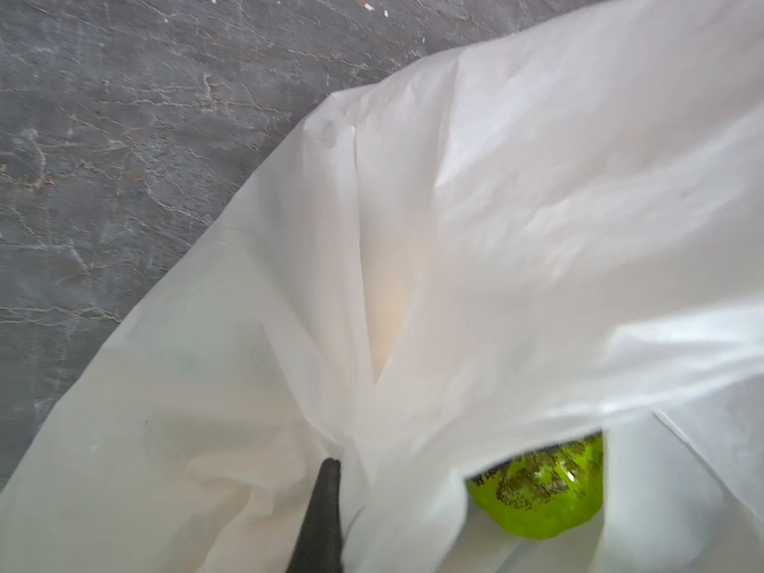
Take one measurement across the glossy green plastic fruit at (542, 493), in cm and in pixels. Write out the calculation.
Physical size ≈ 5.8 cm
Edge pixels: (485, 510), (602, 477)
Size in pixels = sqrt((602 - 485)^2 + (510 - 477)^2) = 122 px
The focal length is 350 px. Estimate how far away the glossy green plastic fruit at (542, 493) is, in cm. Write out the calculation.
Distance from the camera = focal length * physical size / size in pixels = 350 * 5.8 / 122 = 16.6 cm
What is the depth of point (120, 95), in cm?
17.7
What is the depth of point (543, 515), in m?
0.171
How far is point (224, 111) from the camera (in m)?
0.195
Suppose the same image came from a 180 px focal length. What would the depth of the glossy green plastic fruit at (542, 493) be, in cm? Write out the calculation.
Distance from the camera = focal length * physical size / size in pixels = 180 * 5.8 / 122 = 8.6 cm
